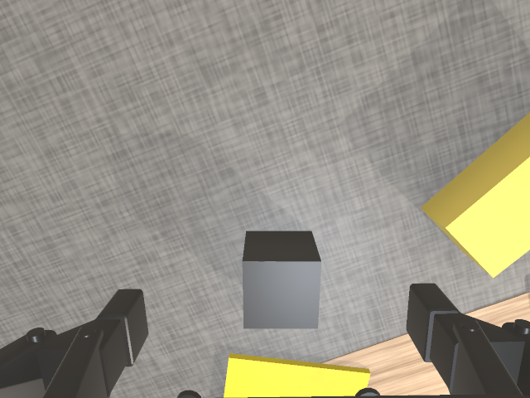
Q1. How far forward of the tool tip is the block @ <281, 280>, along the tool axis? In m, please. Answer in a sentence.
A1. In the gripper's forward direction, the gap from the tips to the block @ <281, 280> measures 0.070 m.

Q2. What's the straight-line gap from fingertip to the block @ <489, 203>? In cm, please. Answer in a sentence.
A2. Distance from the claw tips to the block @ <489, 203> is estimated at 14.5 cm.

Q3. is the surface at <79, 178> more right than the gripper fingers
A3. No.

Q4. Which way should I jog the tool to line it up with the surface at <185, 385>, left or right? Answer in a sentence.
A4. To reach the surface at <185, 385>, the hand has to go left.

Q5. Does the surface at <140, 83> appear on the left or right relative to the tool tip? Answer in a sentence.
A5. With respect to the fingers, the surface at <140, 83> is located on the left.

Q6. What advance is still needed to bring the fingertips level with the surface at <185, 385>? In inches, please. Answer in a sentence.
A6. Along where the gripper points, the separation between its tips and the surface at <185, 385> is 4.6 in.

